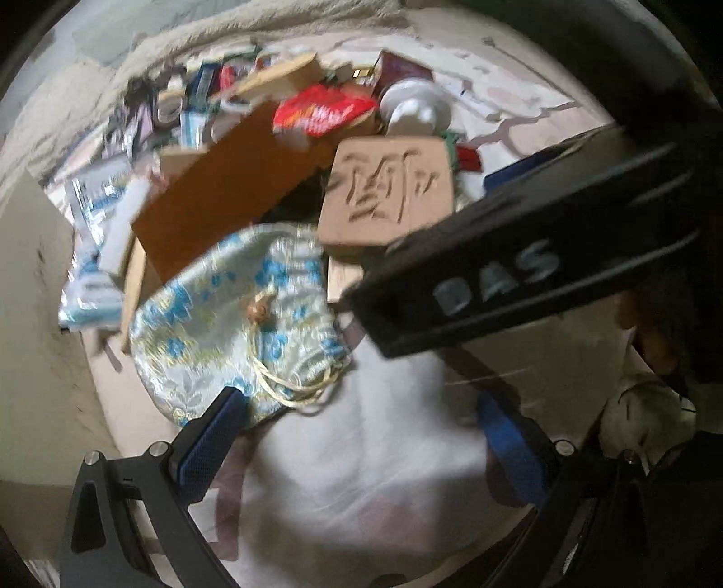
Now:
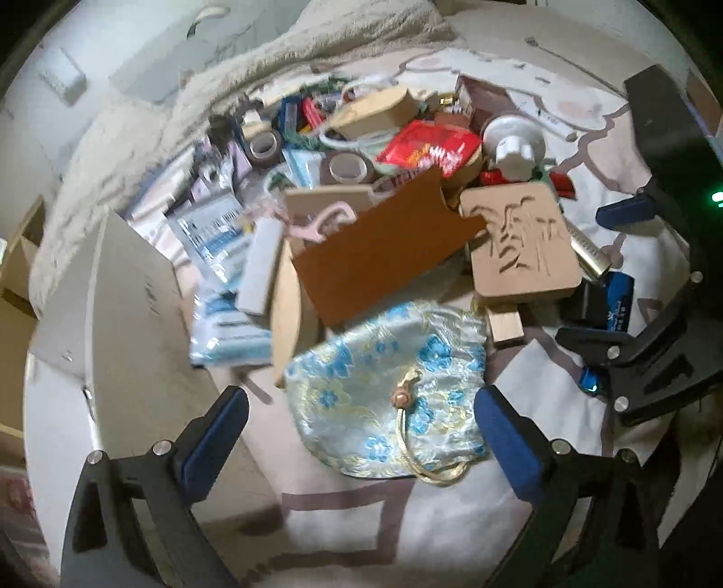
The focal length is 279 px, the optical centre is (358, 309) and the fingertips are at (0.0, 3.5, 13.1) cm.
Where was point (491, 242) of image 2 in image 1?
[351, 189]
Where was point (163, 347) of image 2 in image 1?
[38, 309]
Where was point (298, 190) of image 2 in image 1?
[173, 149]
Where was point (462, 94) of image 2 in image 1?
[377, 66]
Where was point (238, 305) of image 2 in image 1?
[99, 264]
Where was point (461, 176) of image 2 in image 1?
[340, 136]
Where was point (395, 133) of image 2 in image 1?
[290, 97]
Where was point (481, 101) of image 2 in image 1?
[394, 73]
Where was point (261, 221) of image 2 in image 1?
[133, 181]
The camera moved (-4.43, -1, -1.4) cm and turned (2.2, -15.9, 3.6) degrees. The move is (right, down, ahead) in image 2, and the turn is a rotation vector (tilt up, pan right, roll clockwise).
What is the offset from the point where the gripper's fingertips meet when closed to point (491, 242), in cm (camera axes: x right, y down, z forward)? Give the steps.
Same point in image 1: (351, 189)
Lens distortion: too large to triangulate
Depth by eye ≈ 13.7 cm
Right of the camera ≈ 7.3 cm
Down from the camera ≈ -3.7 cm
Offset = (right, down, depth) − fingertips = (7.3, -3.7, 13.7) − (0.0, 3.5, 13.1) = (7.3, -7.2, 0.6) cm
Would the fingertips close on that exact spot? no
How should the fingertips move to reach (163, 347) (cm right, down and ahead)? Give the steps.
Same point in image 1: (38, 309)
Lens distortion: significant, but it mostly cancels in the depth
With the camera's turn undone = (38, 309) rotated by (-2.2, 15.9, -3.6) degrees = (177, 332)
Disparity in y = 332 − 347 = -15 px
Pixels from centre = 332 − 309 = 23 px
Depth = (focal length × move down − pixels from centre × move ahead) / disparity = (279 × (-1) − 23 × (-1.4)) / (-15) = (-279 − (-32.2)) / (-15) = -246.8 / (-15) = 16.5 cm
Right of the camera ≈ -14.2 cm
Down from the camera ≈ 2.7 cm
Offset = (right, down, depth) − fingertips = (-14.2, 2.7, 16.5) − (0.0, 3.5, 13.1) = (-14.2, -0.8, 3.4) cm
Would the fingertips close on that exact spot? no
